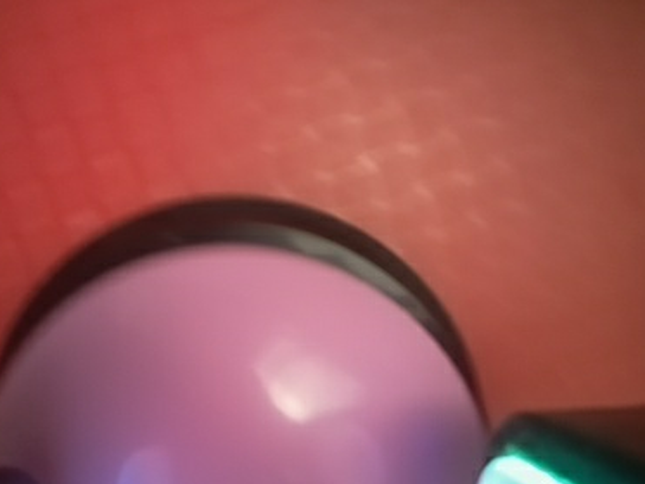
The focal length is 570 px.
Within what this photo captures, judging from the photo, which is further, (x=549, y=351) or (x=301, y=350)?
(x=549, y=351)

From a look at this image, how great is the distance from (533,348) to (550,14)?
6.4 cm

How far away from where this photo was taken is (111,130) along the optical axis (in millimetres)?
100

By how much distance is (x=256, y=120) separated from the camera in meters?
0.104

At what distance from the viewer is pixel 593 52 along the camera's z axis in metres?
0.115

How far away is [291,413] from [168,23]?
0.073 m

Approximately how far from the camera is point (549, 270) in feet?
0.363

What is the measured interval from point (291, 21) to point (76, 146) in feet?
0.146

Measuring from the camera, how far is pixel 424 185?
108mm

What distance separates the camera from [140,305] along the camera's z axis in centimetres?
6.9

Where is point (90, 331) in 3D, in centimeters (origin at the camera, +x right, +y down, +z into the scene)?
(-2.9, 1.1, 6.8)

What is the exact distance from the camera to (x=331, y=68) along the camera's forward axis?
4.21 inches

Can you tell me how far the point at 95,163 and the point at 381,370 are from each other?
0.062 meters

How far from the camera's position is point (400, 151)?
108mm

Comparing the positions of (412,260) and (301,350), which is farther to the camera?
(412,260)

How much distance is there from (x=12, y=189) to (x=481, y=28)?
9.1 cm

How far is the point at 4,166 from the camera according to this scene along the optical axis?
0.097 meters

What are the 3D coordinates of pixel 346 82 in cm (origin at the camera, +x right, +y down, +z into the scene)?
(0.4, -2.9, 10.7)

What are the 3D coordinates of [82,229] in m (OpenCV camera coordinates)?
(-0.042, -0.003, 0.098)

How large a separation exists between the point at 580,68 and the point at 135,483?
108 millimetres
